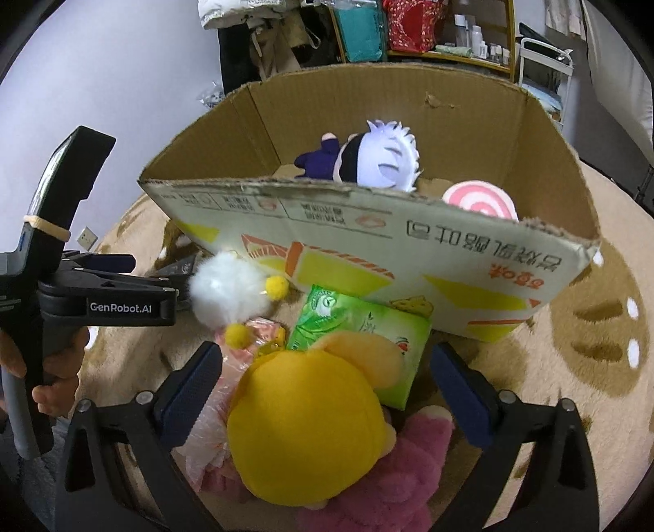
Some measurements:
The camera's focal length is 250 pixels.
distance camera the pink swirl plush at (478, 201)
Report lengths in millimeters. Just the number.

122

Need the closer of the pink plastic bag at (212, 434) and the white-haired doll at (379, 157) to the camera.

pink plastic bag

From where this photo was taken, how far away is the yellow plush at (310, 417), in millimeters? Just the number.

85

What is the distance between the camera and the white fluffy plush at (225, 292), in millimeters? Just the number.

153

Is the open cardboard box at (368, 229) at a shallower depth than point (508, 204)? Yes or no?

Yes

